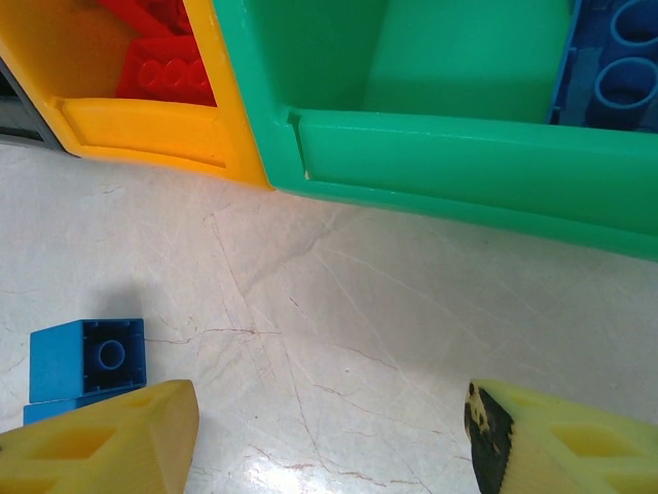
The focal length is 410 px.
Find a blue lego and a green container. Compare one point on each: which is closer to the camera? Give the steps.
Blue lego: at (87, 357), depth ≈ 17.1 cm
Green container: at (407, 105), depth ≈ 14.6 cm
Depths: 14.6 < 17.1
Closer to the camera: green container
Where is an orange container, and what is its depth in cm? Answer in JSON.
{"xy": [63, 46], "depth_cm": 17.1}
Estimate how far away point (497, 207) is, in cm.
9.9
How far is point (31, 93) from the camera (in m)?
0.17
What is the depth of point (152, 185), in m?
0.21
